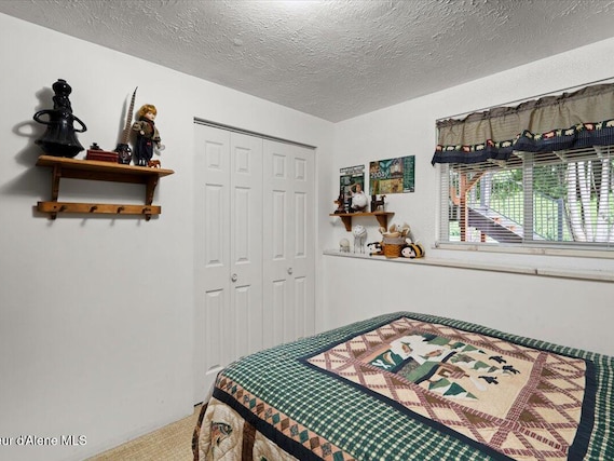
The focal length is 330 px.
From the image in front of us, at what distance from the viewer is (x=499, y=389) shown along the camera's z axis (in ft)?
3.64

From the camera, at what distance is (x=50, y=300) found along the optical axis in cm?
187

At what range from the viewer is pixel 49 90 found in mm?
1871

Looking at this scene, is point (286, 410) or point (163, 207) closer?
point (286, 410)

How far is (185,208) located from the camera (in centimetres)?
236

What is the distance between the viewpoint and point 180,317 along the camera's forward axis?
2.34 m

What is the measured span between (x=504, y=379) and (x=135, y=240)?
2.12 metres

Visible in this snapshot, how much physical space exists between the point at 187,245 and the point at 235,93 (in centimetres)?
126

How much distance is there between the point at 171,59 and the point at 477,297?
262cm

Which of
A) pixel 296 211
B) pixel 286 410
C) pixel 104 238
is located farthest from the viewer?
pixel 296 211

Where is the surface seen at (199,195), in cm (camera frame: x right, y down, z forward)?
(-80, -26, 250)

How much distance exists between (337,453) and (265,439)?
28 cm

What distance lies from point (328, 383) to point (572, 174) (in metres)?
2.05

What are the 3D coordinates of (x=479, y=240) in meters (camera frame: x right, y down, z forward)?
(1.32, 0.07, 2.46)

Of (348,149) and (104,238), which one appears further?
(348,149)

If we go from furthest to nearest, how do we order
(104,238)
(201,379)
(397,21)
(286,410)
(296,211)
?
(296,211), (201,379), (104,238), (397,21), (286,410)

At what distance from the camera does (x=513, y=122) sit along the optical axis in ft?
7.20

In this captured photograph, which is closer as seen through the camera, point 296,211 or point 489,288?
point 489,288

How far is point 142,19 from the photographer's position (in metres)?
1.77

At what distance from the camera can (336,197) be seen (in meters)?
3.47

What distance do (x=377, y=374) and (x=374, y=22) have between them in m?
1.72

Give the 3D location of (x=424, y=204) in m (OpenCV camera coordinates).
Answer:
(0.99, -0.22, 2.73)

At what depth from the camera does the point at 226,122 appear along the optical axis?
102 inches
